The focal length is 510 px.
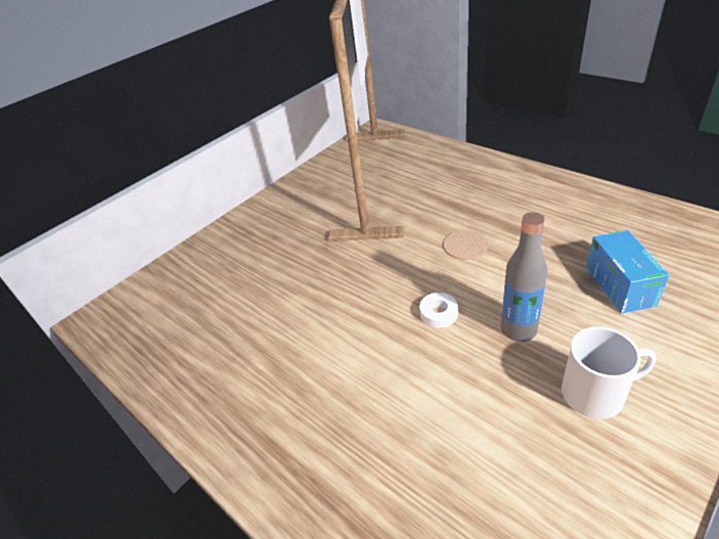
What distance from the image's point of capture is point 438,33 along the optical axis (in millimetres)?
2351

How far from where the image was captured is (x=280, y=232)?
3.730 ft

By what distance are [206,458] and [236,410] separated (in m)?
0.08

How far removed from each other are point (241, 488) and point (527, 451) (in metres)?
0.40

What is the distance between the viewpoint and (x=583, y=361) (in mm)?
768

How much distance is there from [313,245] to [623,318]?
1.980 feet

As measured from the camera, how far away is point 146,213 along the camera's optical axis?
3.484 feet

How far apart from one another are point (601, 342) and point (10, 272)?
3.236ft

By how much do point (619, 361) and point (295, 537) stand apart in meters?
0.51

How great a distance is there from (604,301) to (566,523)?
39.7 centimetres

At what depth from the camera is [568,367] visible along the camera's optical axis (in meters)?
0.72

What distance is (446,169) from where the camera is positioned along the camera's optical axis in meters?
1.25

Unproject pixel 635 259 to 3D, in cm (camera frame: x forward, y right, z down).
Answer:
(84.1, 45.7, -1.7)

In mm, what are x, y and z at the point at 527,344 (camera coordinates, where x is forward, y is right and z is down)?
(833, 274, 122)

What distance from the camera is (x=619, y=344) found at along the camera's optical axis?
71.7cm

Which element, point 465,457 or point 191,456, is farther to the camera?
point 191,456

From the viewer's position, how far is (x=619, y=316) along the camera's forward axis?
85.2 centimetres

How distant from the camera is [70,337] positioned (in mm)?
973

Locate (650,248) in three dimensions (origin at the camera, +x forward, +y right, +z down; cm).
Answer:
(96.2, 55.3, -4.1)
